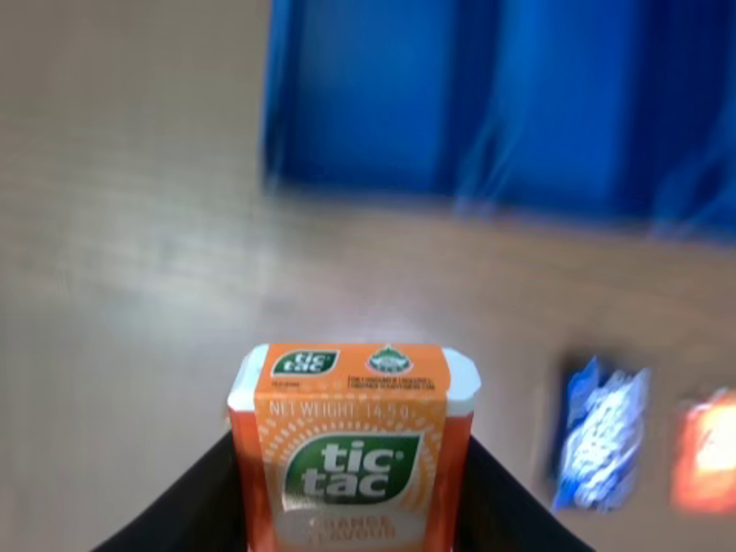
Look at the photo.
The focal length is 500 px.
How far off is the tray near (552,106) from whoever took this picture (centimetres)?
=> About 28.3 centimetres.
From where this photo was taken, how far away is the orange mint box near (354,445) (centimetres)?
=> That's 7.1 centimetres.
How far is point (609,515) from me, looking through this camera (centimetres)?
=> I'd say 30.8 centimetres.
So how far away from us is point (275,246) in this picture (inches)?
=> That's 10.5 inches.
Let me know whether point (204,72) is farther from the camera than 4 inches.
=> Yep
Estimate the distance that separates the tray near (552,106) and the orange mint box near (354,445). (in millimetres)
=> I'd say 264 millimetres.
